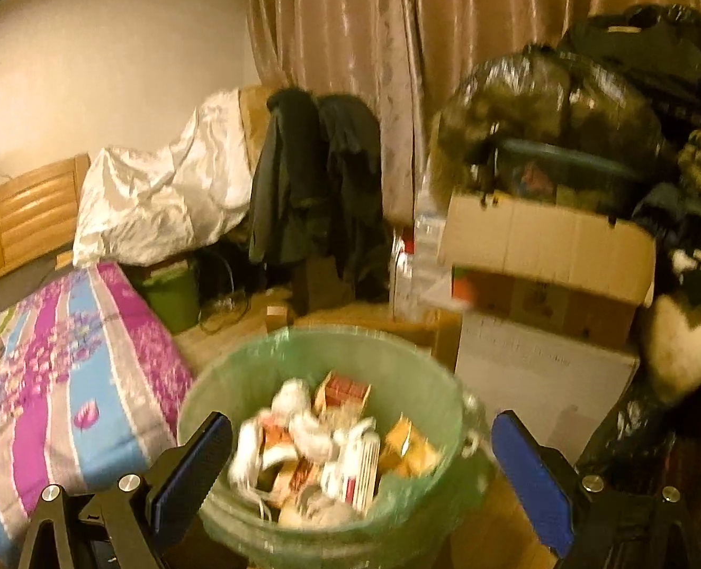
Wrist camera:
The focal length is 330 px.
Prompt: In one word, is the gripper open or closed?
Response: Open

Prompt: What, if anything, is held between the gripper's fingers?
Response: The gripper isn't holding anything.

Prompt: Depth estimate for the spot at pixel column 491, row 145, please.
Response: 51.7 cm

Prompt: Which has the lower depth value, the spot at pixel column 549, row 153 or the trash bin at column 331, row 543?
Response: the trash bin at column 331, row 543

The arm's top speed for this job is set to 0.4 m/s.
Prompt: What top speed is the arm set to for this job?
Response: 0.4 m/s

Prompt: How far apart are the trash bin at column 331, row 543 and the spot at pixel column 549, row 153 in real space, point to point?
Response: 54.3 cm

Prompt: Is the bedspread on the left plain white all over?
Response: No, it's striped and colourful.

